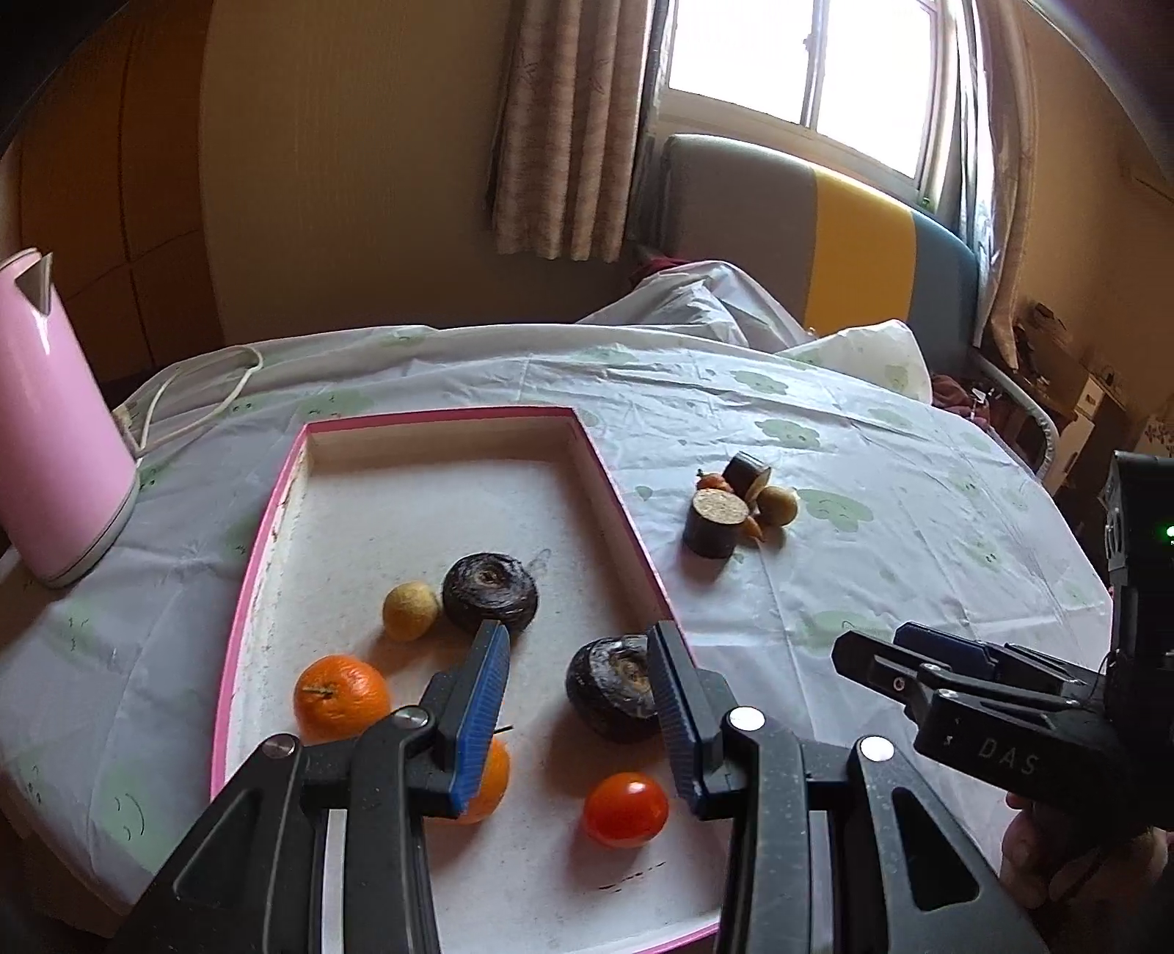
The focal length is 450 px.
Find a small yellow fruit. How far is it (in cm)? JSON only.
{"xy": [409, 607], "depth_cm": 17.9}
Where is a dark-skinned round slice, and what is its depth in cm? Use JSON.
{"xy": [609, 690], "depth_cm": 15.5}
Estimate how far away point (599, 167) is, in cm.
80.2
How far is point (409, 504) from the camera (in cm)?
25.5
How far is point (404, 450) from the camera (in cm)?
28.3
